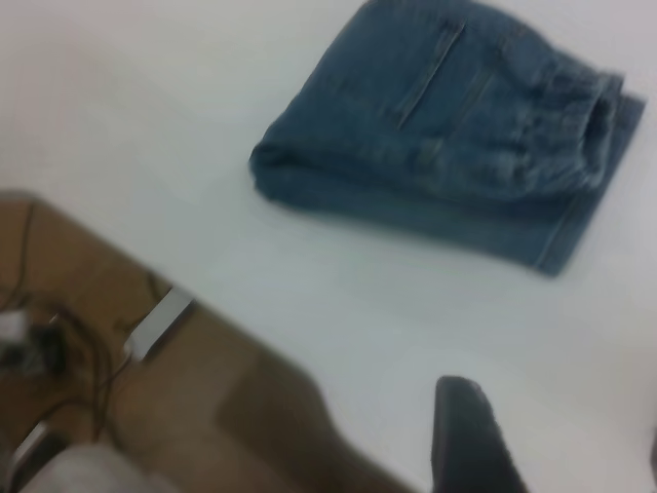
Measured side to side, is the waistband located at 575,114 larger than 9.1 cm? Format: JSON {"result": false}
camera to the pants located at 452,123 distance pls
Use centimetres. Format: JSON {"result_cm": 50}
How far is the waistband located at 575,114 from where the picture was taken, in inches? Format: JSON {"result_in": 18}
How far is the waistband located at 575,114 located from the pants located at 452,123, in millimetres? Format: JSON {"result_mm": 94}
